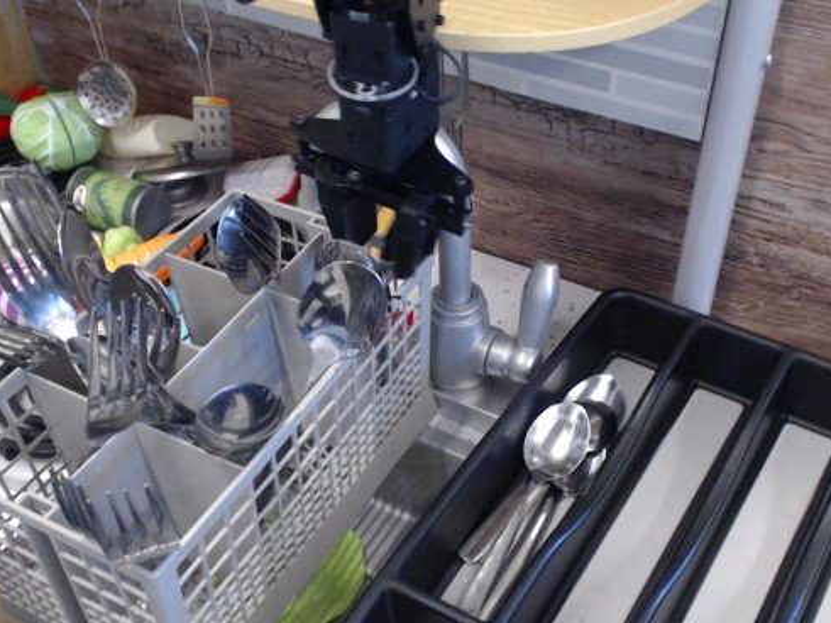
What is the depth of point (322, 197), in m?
0.525
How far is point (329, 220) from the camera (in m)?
0.537
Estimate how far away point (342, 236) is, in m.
0.542
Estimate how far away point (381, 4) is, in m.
0.438
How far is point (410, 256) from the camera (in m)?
0.523
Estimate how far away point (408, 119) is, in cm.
48.2
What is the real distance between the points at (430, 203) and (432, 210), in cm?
0.3
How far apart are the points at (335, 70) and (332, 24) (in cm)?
2.7
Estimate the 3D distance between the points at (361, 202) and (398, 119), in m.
0.078
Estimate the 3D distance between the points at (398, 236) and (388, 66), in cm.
9.3
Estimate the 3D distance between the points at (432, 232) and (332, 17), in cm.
13.1
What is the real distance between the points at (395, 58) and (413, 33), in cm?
1.5
